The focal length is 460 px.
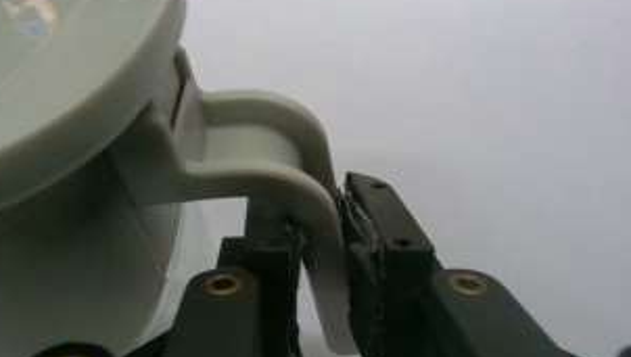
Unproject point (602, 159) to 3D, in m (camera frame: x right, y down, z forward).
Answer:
(0.117, -0.008, 0.195)

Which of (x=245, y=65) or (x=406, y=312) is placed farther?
(x=245, y=65)

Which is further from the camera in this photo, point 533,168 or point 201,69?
point 201,69

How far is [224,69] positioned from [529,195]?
177mm

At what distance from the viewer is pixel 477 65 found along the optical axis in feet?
0.823

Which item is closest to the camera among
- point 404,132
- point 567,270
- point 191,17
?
point 567,270

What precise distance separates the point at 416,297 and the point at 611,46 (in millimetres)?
242

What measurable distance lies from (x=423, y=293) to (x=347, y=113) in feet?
0.531

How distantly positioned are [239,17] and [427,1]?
0.420ft

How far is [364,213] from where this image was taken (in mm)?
91

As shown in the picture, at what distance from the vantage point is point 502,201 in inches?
7.18

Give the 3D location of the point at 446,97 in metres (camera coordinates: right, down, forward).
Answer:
(0.064, -0.041, 0.233)

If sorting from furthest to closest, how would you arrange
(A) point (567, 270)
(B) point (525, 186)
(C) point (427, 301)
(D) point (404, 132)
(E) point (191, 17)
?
1. (E) point (191, 17)
2. (D) point (404, 132)
3. (B) point (525, 186)
4. (A) point (567, 270)
5. (C) point (427, 301)

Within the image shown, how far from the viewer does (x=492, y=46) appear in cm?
26.3

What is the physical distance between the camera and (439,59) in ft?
0.848

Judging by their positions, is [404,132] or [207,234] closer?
[207,234]

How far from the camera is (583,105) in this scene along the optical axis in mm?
221

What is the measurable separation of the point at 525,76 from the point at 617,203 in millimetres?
88

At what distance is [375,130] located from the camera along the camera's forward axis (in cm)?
21.9

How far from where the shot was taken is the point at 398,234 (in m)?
0.080

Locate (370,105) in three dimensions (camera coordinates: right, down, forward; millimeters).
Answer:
(27, -37, 233)

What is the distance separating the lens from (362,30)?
11.38 inches

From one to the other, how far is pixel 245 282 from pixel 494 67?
0.721 feet
